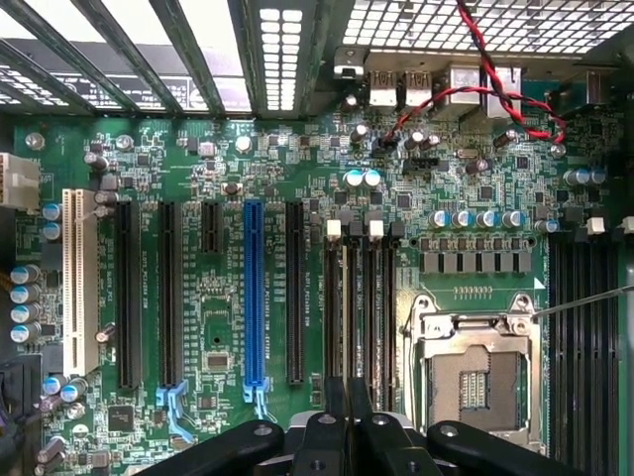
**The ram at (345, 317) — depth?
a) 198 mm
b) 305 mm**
a

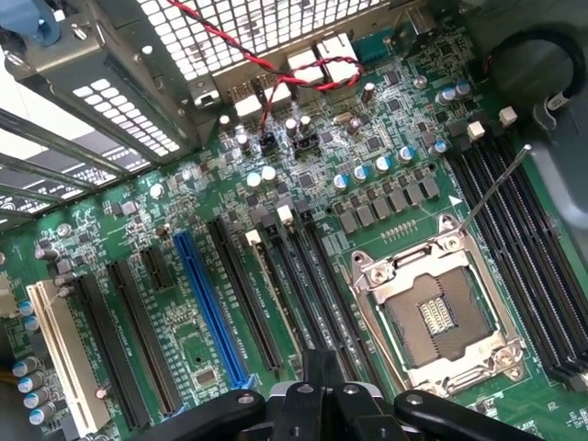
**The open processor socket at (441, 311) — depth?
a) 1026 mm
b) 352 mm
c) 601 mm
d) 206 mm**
d

